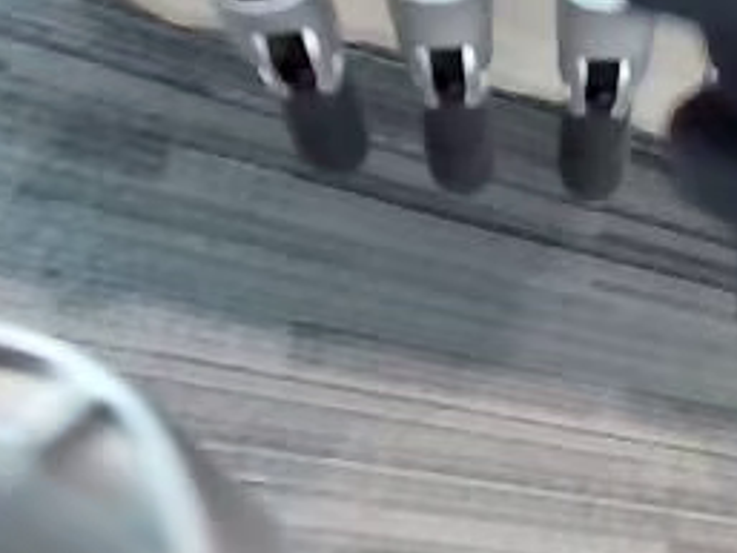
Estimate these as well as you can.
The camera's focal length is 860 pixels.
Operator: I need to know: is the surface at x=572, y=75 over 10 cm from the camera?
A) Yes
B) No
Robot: A
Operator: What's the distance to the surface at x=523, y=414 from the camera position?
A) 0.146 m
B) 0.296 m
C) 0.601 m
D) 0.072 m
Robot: C
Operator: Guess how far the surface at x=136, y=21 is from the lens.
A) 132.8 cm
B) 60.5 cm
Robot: B
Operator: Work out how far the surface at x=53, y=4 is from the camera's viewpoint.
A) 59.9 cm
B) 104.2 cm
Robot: A
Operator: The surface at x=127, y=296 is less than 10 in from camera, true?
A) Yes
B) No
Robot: B
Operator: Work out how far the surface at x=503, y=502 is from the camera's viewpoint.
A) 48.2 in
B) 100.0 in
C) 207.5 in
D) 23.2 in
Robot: D
